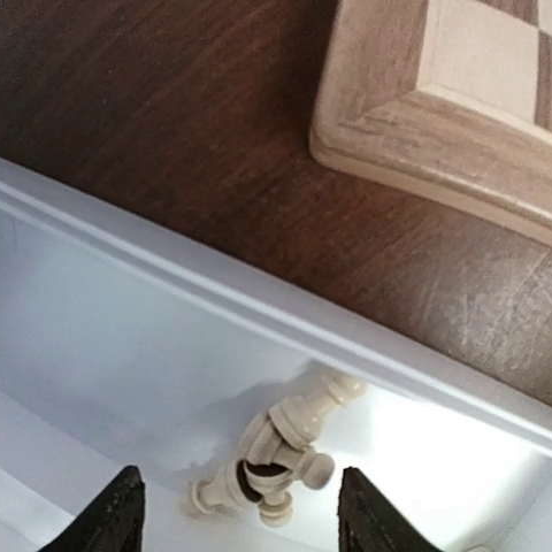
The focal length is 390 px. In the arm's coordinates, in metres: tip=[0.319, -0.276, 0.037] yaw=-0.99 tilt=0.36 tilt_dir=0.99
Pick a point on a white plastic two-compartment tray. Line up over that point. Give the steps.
White plastic two-compartment tray: pixel (55, 342)
Going straight down, the gripper lands at: (248, 466)
Error right in the picture ≈ -0.069 m
Error up in the picture ≈ 0.032 m
Picture right, in the arm's axes = (cos(yaw), sin(yaw)) = (cos(-0.99), sin(-0.99)) = (0.549, -0.836)
Picture up, in the arm's axes = (-sin(yaw), cos(yaw)) = (0.836, 0.549)
Move = error right × picture right + error up × picture up = -0.069 × (0.549, -0.836) + 0.032 × (0.836, 0.549) = (-0.011, 0.075) m
New position = tip + move = (0.319, -0.276) + (-0.011, 0.075) = (0.308, -0.201) m
Distance to move = √((-0.011)² + 0.075²) = 0.076 m
Lined up before moving (within 0.02 m)? 0.076 ≥ 0.02, so no
